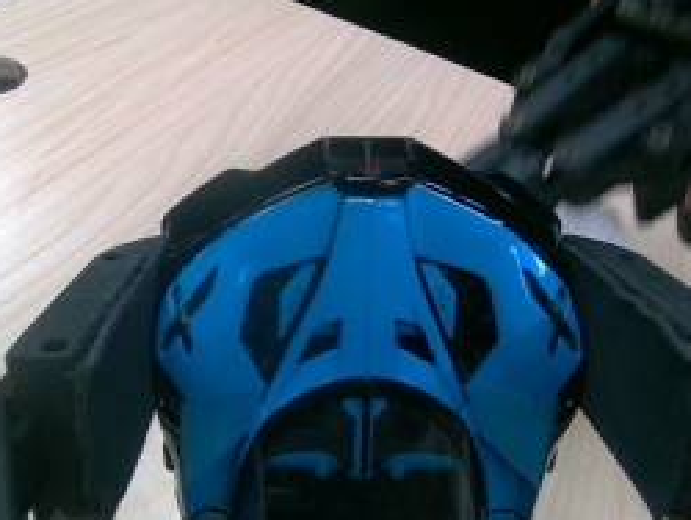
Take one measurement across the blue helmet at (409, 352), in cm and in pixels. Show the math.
True size ≈ 5.9 cm
Endpoints: (155, 355), (581, 350)
Size in pixels = sqrt((581 - 155)^2 + (355 - 350)^2) = 426 px
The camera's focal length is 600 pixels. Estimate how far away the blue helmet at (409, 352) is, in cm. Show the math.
Depth = focal length * true size / size in pixels = 600 * 5.9 / 426 = 8.3 cm
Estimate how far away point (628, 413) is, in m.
0.077
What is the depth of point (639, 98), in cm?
16.8
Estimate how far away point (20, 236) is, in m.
0.304
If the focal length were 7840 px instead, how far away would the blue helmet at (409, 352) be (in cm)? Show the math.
Depth = focal length * true size / size in pixels = 7840 * 5.9 / 426 = 108.6 cm
